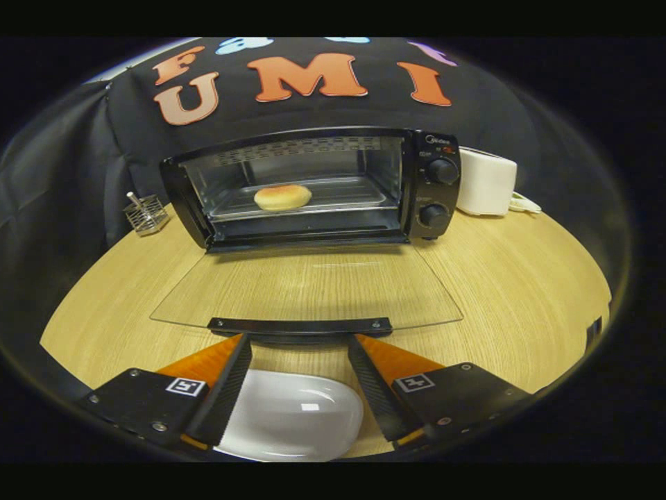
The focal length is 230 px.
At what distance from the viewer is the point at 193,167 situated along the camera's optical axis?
250 millimetres

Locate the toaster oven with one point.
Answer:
(311, 187)

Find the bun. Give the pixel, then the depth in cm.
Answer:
(282,196), 26.8 cm

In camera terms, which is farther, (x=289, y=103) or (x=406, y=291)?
(x=289, y=103)

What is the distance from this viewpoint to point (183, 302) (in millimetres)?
253

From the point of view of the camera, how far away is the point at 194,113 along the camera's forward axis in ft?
1.814

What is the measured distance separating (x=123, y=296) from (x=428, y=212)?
1.698 feet

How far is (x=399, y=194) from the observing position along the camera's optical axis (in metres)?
0.274

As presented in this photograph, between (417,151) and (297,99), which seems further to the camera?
(297,99)

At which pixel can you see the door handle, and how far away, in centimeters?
(300,324), 18.9 centimeters

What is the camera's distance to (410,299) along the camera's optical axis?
23.8cm

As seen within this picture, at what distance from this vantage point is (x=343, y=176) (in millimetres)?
449

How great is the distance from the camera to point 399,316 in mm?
220

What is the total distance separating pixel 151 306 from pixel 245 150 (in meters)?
0.293

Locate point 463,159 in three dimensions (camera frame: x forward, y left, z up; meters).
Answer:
(0.315, -0.232, 0.178)

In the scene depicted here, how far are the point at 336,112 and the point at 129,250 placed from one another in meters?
0.775

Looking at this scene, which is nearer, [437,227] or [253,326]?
[253,326]

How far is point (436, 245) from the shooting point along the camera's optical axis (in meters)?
0.314

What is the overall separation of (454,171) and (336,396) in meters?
0.278

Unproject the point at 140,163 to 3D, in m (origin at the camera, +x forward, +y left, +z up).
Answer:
(0.644, 0.805, 0.455)
